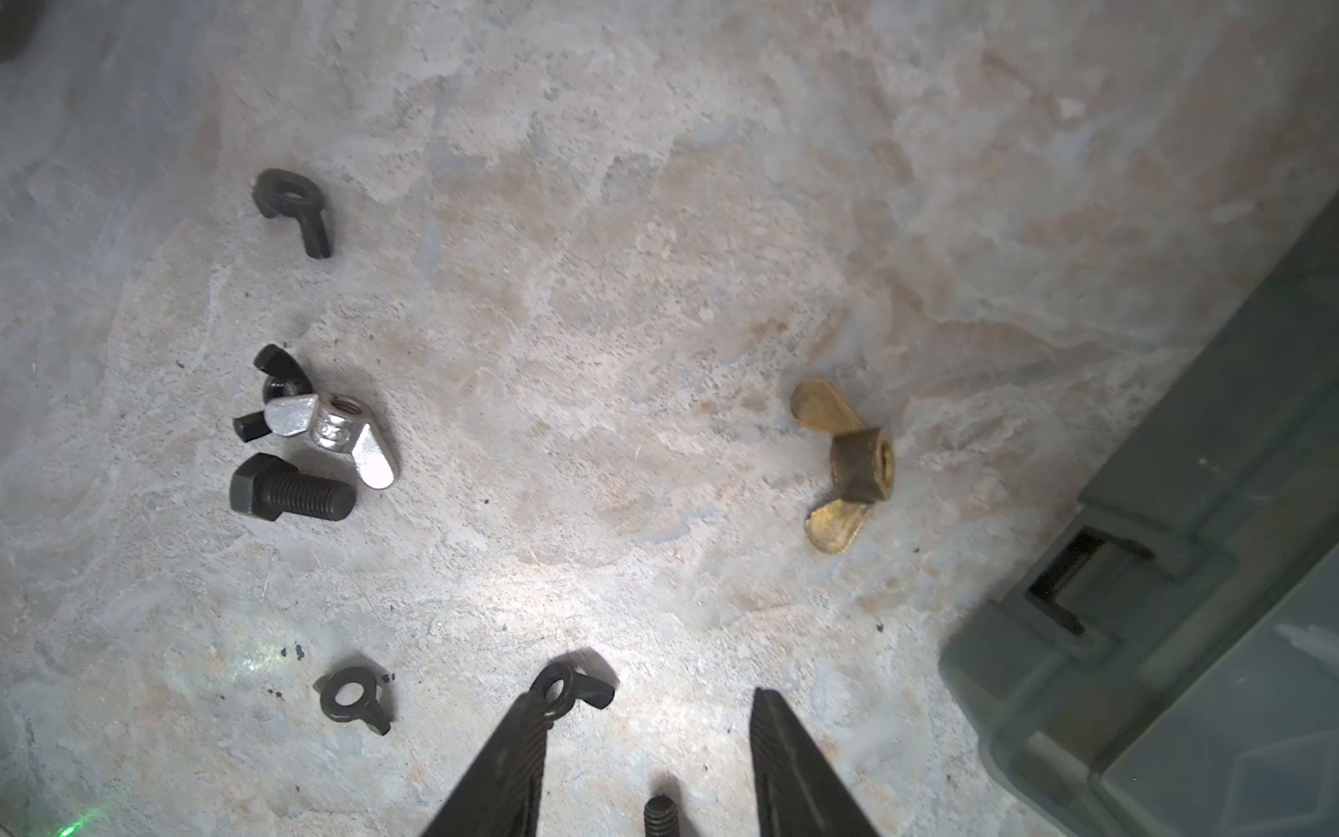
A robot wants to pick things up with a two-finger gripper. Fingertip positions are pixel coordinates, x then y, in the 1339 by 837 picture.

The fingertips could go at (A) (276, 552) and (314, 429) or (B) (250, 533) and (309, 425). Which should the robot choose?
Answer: B

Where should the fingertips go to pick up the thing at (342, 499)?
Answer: [[267, 528], [296, 439]]

